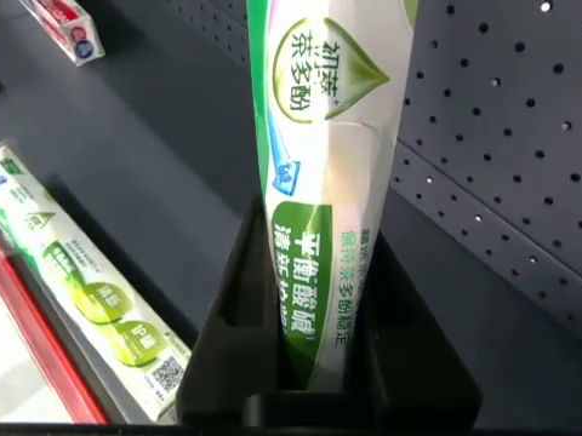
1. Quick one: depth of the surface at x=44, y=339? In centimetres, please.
26.4cm
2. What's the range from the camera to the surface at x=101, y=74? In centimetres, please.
43.5cm
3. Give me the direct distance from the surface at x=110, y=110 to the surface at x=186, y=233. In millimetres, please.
182mm
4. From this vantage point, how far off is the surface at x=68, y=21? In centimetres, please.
39.9cm
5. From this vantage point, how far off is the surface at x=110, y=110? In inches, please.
16.2in
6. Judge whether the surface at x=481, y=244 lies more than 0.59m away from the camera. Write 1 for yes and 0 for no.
0
